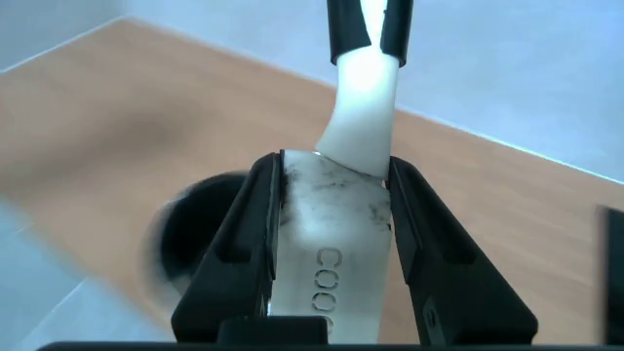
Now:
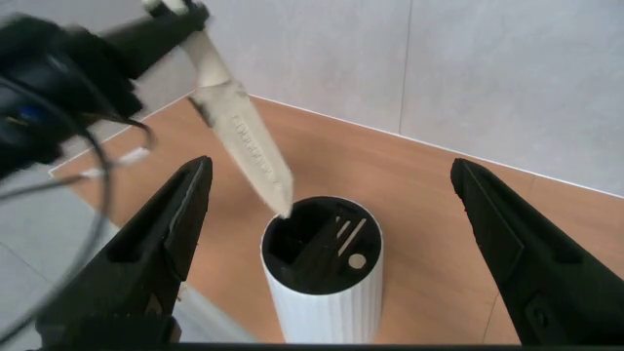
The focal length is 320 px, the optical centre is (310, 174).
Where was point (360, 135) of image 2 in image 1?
[311, 91]
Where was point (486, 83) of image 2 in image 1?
[455, 38]
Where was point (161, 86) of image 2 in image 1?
[67, 16]
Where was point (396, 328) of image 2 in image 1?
hidden
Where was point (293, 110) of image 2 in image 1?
[237, 58]
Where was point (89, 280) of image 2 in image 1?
on the gripper
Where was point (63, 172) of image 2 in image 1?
out of view
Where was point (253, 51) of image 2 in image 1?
out of view
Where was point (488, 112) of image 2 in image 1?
[454, 73]
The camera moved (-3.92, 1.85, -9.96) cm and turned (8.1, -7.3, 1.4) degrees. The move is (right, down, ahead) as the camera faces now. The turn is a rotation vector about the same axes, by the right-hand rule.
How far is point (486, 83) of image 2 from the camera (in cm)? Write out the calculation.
In image 1: (455, 38)
Lens distortion: small
Without the rotation = (455, 38) rotated by (-8.1, 7.3, -1.4) degrees = (495, 78)
Parallax in x = 495 - 486 = 9 px, too small to triangulate
Estimated depth ≈ 63.7 cm
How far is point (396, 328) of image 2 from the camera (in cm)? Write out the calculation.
In image 1: hidden, so can't triangulate
Estimated depth ≈ 48.8 cm
